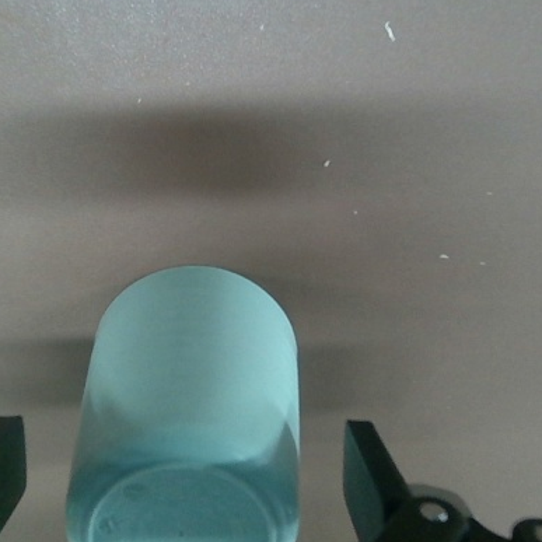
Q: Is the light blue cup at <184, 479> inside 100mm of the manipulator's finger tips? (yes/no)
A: Yes
